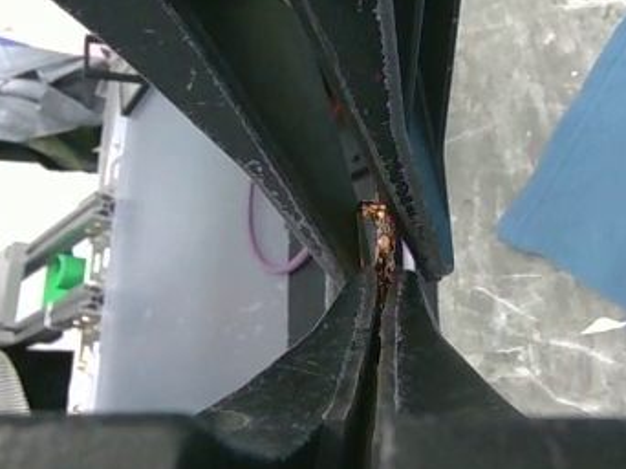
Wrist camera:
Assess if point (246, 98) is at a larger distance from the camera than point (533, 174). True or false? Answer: false
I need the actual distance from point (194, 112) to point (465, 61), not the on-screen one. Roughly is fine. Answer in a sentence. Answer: I get 15 in.
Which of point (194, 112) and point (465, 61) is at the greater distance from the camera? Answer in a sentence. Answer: Point (465, 61) is deeper.
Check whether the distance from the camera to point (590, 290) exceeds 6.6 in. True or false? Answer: true
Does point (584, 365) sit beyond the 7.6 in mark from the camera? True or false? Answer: true
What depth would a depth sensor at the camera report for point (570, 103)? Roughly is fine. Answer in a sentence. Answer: I'd estimate 16 in.
